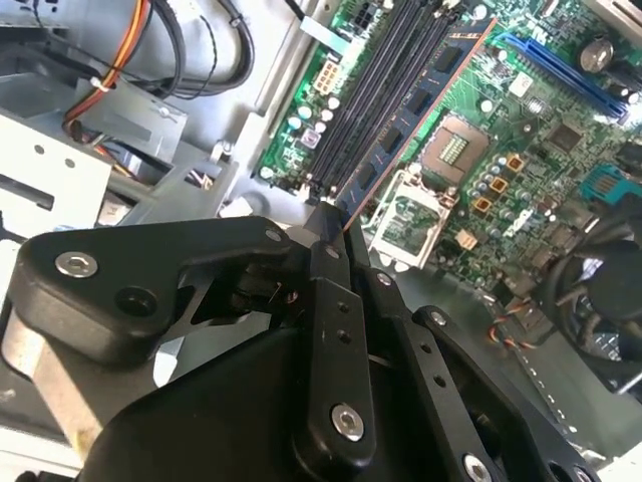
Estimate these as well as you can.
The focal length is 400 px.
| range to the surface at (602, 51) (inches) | 9.9 |
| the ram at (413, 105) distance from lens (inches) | 5.6 |
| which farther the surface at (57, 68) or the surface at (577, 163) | surface at (577, 163) |
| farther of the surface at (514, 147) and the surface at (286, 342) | surface at (514, 147) |
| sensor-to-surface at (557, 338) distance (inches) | 11.1 |
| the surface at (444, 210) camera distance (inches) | 11.9 |
